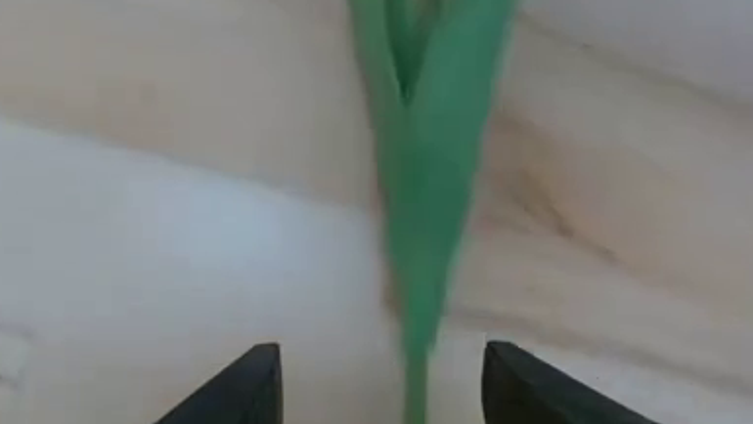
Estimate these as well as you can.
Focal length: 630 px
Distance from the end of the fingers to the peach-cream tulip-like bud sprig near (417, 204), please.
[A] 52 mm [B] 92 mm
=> A
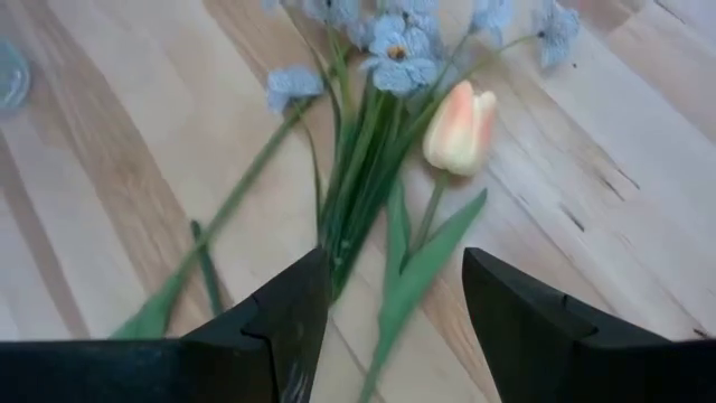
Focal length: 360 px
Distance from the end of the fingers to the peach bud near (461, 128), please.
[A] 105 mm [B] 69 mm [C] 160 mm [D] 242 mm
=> A
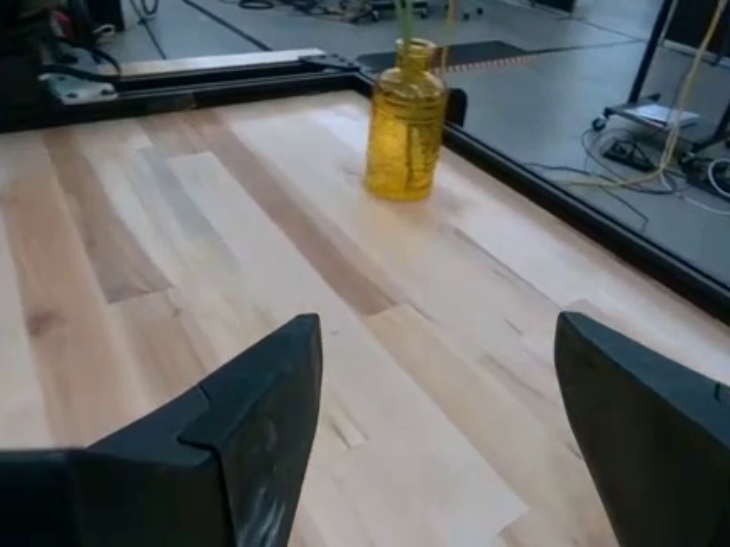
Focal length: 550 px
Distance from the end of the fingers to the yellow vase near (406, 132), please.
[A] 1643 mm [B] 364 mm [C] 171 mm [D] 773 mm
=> B
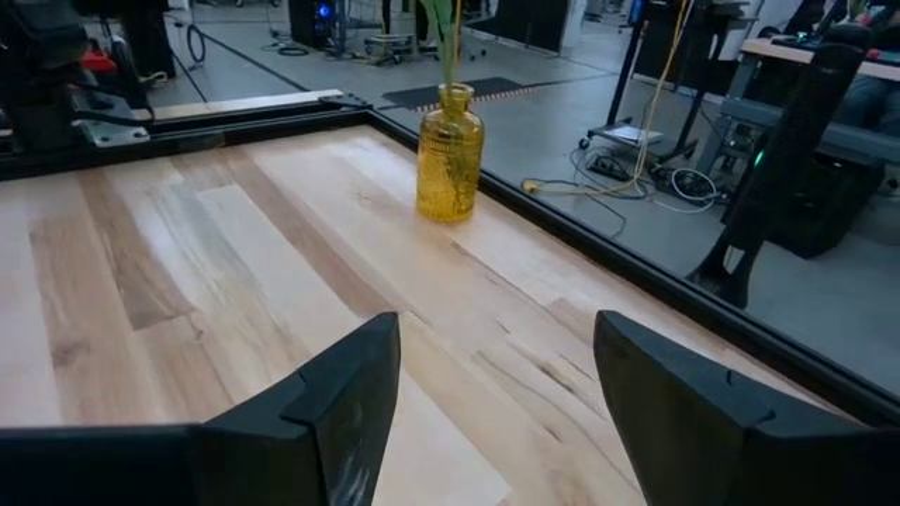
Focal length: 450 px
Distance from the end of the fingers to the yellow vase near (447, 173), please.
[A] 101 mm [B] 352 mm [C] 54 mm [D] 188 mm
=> B
